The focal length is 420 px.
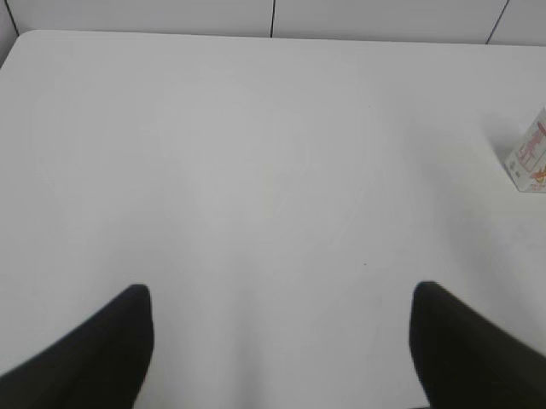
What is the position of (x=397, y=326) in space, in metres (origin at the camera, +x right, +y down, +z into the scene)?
(0.109, 0.120, 0.371)

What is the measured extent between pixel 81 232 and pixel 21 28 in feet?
1.42

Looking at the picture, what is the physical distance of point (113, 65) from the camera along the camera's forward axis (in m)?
0.60

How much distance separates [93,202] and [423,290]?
1.293 feet

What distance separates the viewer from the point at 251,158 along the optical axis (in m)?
0.50

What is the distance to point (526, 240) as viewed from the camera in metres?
0.45

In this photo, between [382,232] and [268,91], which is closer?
[382,232]

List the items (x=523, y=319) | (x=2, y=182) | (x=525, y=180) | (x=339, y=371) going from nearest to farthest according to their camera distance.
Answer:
1. (x=339, y=371)
2. (x=523, y=319)
3. (x=2, y=182)
4. (x=525, y=180)

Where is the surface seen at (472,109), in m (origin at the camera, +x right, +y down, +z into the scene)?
(0.294, -0.120, 0.624)

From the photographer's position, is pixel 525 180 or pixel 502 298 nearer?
pixel 502 298

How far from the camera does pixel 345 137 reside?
54.6cm

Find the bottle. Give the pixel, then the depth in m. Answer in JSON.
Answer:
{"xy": [531, 157], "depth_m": 0.494}

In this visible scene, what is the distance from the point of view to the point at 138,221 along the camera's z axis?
421 mm

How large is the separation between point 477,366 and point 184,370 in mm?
291

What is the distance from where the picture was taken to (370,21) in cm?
71.1

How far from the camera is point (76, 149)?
48.1 centimetres

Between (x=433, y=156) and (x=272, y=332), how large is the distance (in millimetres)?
326

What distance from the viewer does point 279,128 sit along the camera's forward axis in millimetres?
543
